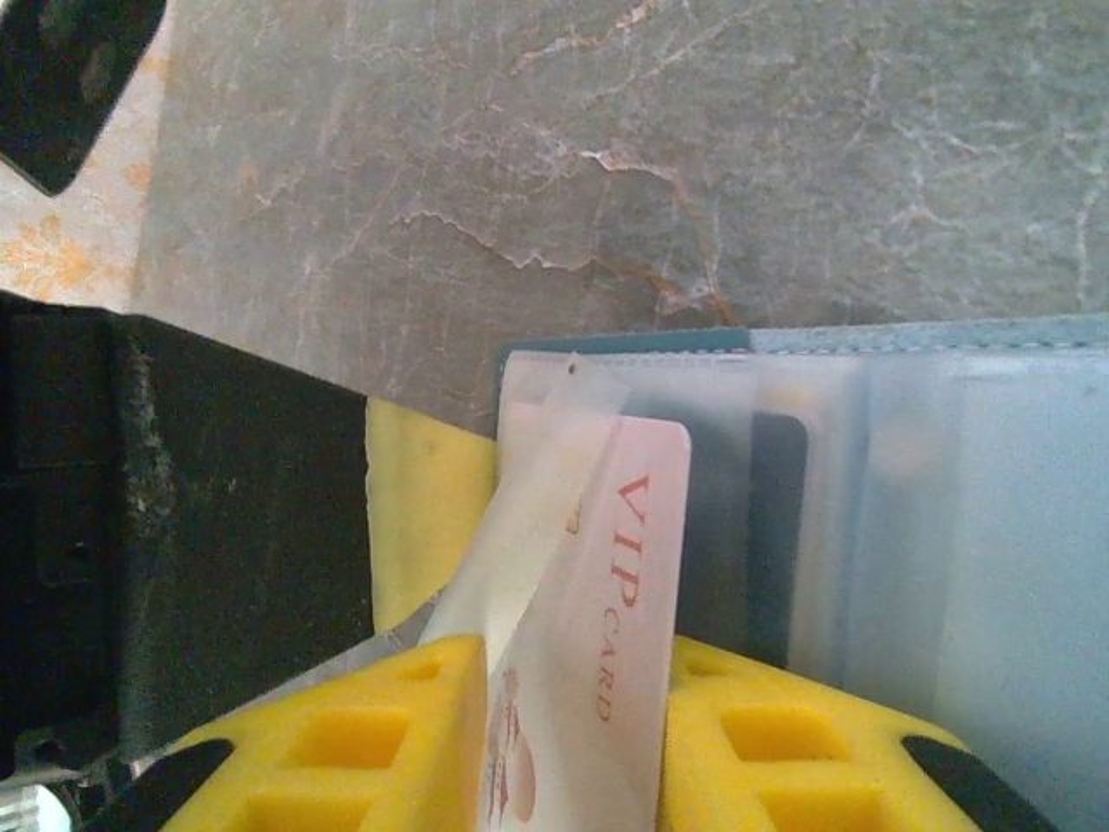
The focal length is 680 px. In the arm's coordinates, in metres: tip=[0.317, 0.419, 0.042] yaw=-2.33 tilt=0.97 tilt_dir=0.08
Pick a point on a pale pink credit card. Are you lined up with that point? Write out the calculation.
Pale pink credit card: at (579, 680)
Going straight down, the gripper lands at: (564, 665)
Gap right in the picture ≈ 0.009 m
Gap up in the picture ≈ 0.000 m
Picture right, in the arm's axes = (cos(yaw), sin(yaw)) = (cos(-2.33), sin(-2.33)) = (-0.688, -0.725)
Picture up, in the arm's axes = (-sin(yaw), cos(yaw)) = (0.725, -0.688)
Move = gap right × picture right + gap up × picture up = 0.009 × (-0.688, -0.725) + 0.000 × (0.725, -0.688) = (-0.006, -0.007) m
Goal = tip + move = (0.317, 0.419) + (-0.006, -0.007) = (0.311, 0.412) m
Distance to move = √((-0.006)² + (-0.007)²) = 0.009 m
Lined up (within 0.02 m)? 0.009 < 0.02, so yes
